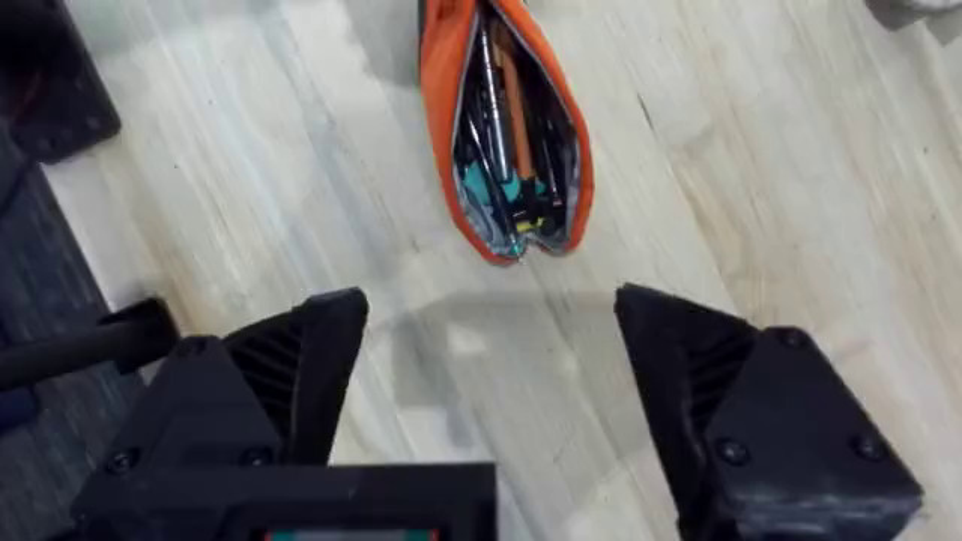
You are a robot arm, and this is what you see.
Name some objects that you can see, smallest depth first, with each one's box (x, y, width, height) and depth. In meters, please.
1. silver pen: [478, 8, 33, 175], 0.396 m
2. orange pencil case: [419, 0, 175, 264], 0.401 m

